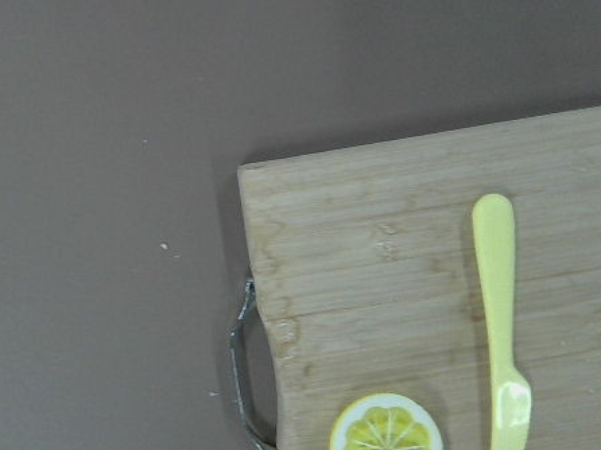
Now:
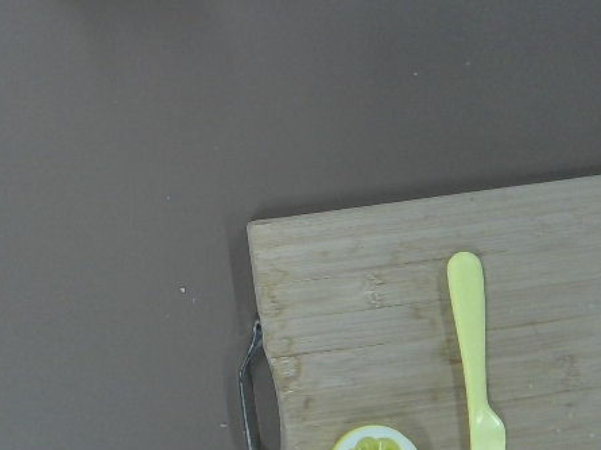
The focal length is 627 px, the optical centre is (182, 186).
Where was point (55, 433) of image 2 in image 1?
[25, 407]
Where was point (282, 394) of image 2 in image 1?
[279, 360]
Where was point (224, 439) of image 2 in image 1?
[215, 409]
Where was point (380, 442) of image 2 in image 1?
[390, 412]
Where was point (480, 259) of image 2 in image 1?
[511, 201]
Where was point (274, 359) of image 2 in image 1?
[269, 322]
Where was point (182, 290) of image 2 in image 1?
[164, 246]
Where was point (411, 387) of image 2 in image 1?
[427, 348]
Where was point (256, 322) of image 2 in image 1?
[249, 281]
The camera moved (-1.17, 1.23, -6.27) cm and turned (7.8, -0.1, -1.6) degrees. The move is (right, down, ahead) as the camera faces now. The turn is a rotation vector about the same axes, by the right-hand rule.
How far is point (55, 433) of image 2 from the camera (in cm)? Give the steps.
Same point in image 1: (25, 407)
Lens distortion: small
With the camera's turn undone = (25, 407) rotated by (-7.8, 0.1, 1.6) degrees = (9, 503)
Disparity in y = 503 - 433 = 70 px
Pixels from centre = 503 - 186 = 317 px
Depth = (focal length · move down - pixels from centre · move ahead) / disparity = (627 · 1.23 - 317 · (-6.27)) / 70 = (771.21 - (-1987.59)) / 70 = 2758.8 / 70 = 39.4 cm
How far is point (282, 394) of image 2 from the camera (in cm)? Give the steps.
Same point in image 1: (279, 360)
Lens distortion: small
With the camera's turn undone = (279, 360) rotated by (-7.8, 0.1, 1.6) degrees = (279, 459)
Disparity in y = 459 - 394 = 65 px
Pixels from centre = 459 - 186 = 273 px
Depth = (focal length · move down - pixels from centre · move ahead) / disparity = (627 · 1.23 - 273 · (-6.27)) / 65 = (771.21 - (-1711.71)) / 65 = 2482.92 / 65 = 38.2 cm
